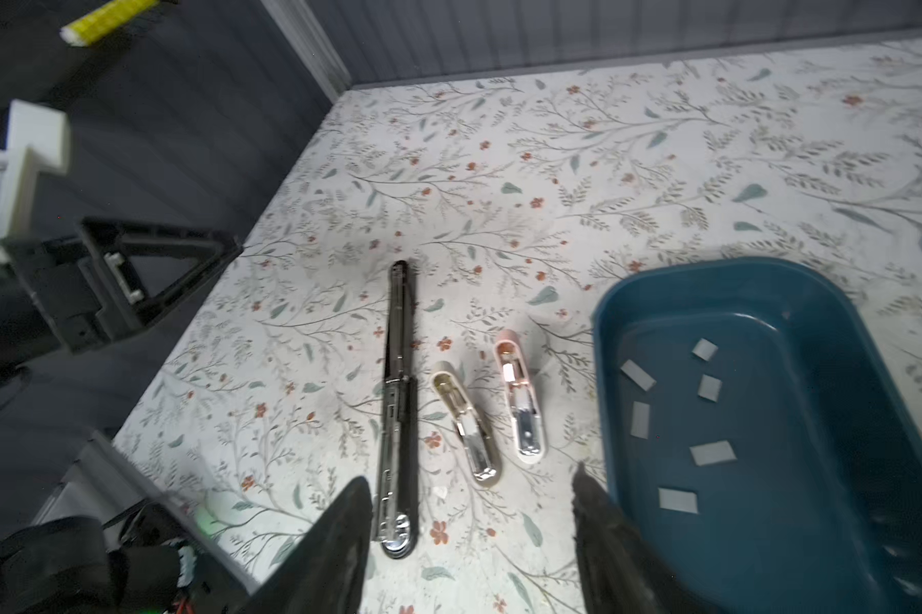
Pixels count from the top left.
To centre the staples in the photo, should the camera be panned right or left? right
Counting everything to the gripper's right as seen by the camera, is the staples one of the things counted? yes
